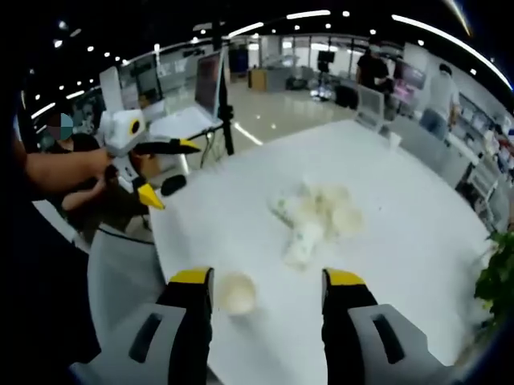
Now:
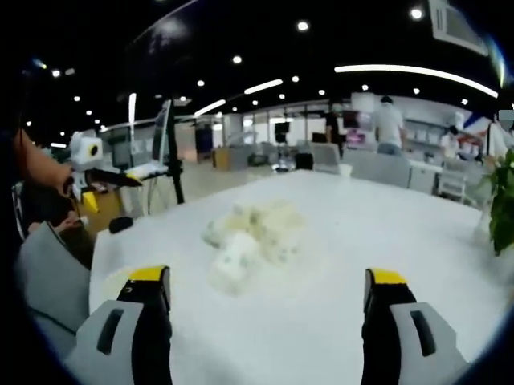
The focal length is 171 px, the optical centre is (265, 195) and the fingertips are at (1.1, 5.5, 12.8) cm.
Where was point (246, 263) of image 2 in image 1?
[315, 249]
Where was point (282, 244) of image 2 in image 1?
[343, 236]
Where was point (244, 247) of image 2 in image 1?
[315, 235]
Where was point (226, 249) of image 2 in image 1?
[303, 240]
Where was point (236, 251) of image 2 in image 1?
[309, 240]
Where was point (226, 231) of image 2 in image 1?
[300, 215]
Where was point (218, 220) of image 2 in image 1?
[289, 200]
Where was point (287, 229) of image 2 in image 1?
[350, 225]
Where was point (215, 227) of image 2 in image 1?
[287, 207]
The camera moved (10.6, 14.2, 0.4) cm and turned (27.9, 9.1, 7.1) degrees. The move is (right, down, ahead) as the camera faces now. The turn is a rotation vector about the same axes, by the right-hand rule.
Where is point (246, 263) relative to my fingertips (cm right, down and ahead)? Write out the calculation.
Match in image 1: (315, 249)
Lens distortion: small
With the camera's turn undone = (315, 249) rotated by (-27.9, -9.1, -7.1) degrees = (312, 354)
Disparity in y = 354 − 263 = 91 px
Pixels from centre = 354 − 195 = 159 px
Depth = (focal length × move down − pixels from centre × move ahead) / disparity = (171 × 14.2 − 159 × 0.4) / 91 = (2428.2 − 63.6) / 91 = 2364.6 / 91 = 26.0 cm
Right of the camera ≈ -3.0 cm
Down from the camera ≈ 11.1 cm
From the fingertips = (right, down, depth) − fingertips = (-3.0, 11.1, 26.0) − (1.1, 5.5, 12.8) = (-4.1, 5.6, 13.2) cm
Between the fingers? no
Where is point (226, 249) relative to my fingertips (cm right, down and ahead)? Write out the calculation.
Match in image 1: (303, 240)
Lens distortion: small
With the camera's turn undone = (303, 240) rotated by (-27.9, -9.1, -7.1) degrees = (295, 343)
Disparity in y = 343 − 249 = 94 px
Pixels from centre = 343 − 195 = 148 px
Depth = (focal length × move down − pixels from centre × move ahead) / disparity = (171 × 14.2 − 148 × 0.4) / 94 = (2428.2 − 59.2) / 94 = 2369 / 94 = 25.2 cm
Right of the camera ≈ -6.0 cm
Down from the camera ≈ 8.5 cm
From the fingertips = (right, down, depth) − fingertips = (-6.0, 8.5, 25.2) − (1.1, 5.5, 12.8) = (-7.1, 3.0, 12.4) cm
Between the fingers? no
